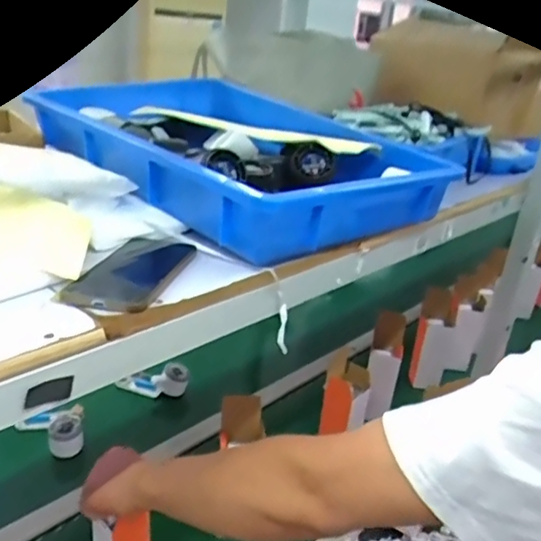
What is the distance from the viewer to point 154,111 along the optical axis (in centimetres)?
92.2

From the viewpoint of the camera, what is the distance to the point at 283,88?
1322 millimetres

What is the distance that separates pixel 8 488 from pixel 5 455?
2.28 inches

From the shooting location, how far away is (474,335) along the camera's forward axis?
1.464m

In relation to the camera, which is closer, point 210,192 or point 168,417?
point 210,192

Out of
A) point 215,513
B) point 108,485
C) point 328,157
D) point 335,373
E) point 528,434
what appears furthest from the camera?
point 335,373

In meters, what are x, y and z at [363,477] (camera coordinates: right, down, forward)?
(0.077, 0.171, 0.467)

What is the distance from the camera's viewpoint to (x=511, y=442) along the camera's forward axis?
407 millimetres

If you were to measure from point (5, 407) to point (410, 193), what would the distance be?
0.518m

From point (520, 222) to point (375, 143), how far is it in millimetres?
632

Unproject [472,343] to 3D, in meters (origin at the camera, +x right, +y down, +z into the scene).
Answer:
(0.538, 0.193, 1.499)

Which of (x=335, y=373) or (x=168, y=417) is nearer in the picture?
(x=335, y=373)

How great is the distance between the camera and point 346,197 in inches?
24.23

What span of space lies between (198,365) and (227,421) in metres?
0.965

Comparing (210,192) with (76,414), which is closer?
(210,192)

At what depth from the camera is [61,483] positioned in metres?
1.069

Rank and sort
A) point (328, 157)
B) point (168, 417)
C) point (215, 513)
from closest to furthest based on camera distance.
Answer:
1. point (215, 513)
2. point (328, 157)
3. point (168, 417)

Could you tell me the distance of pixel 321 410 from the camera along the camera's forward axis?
3.572 ft

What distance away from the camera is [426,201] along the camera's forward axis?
756 millimetres

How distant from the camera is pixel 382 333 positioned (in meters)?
1.234

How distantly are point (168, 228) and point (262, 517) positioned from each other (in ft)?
1.049

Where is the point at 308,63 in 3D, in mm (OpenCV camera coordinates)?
(82, -455, 1237)

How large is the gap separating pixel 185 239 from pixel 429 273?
98.3 centimetres
